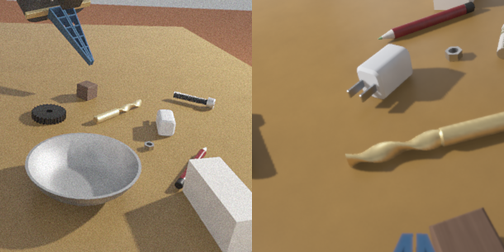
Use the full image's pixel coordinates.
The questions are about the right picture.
distance camera to the nut at pixel <453, 54>	257 millimetres
distance camera to the plug at pixel <383, 73>	228 millimetres
distance camera to the pen at pixel <429, 21>	310 millimetres
distance camera to the spot at <317, 135>	228 millimetres
distance camera to the spot at <496, 2>	327 millimetres
distance camera to the spot at <383, 44>	310 millimetres
the spot at <456, 12>/the spot at <271, 169> farther from lens	The spot at <456, 12>
nearer the camera, the spot at <253, 36> or the spot at <496, 9>	The spot at <496, 9>
